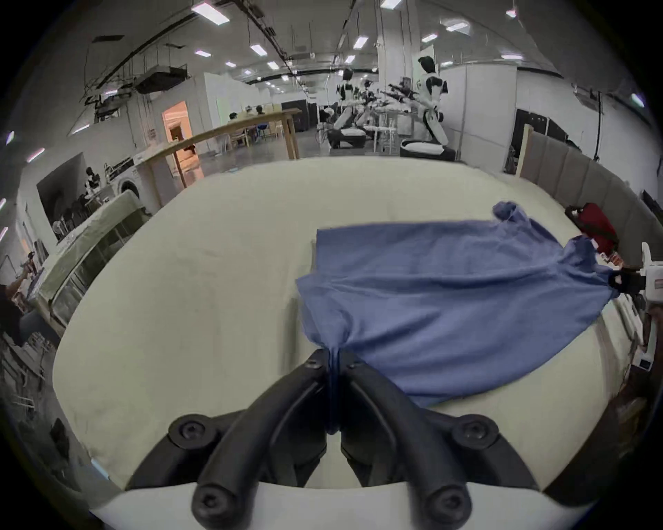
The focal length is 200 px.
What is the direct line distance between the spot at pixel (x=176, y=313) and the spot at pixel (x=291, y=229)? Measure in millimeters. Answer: ~259 millimeters
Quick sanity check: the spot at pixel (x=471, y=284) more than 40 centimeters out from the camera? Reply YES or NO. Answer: NO.
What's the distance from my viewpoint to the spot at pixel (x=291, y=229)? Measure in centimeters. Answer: Approximately 37.7 centimeters.
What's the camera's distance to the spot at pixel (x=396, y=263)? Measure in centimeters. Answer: Close to 26.8 centimeters.
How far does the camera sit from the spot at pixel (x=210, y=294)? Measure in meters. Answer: 0.263 meters or so.
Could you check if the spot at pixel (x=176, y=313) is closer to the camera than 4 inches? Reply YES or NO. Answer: NO.
